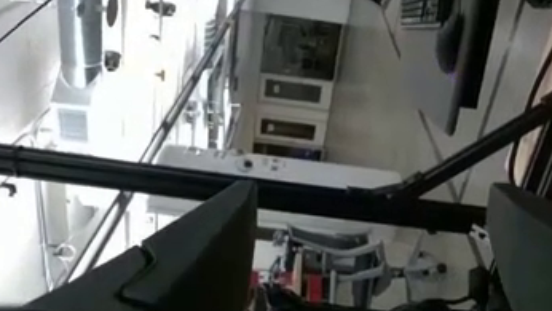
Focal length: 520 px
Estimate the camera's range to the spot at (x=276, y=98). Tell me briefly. Roughly 566 cm from the viewpoint.
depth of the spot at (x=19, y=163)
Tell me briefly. 75 cm, roughly.
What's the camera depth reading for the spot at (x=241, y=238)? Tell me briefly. Depth: 9 cm.
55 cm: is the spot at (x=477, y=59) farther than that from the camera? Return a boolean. true
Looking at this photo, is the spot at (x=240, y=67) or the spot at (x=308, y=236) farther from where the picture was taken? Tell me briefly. The spot at (x=240, y=67) lies farther out.
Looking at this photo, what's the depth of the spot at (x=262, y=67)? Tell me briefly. Approximately 560 cm.
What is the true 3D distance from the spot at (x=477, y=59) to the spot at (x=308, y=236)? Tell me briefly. Best guess: 284 cm.
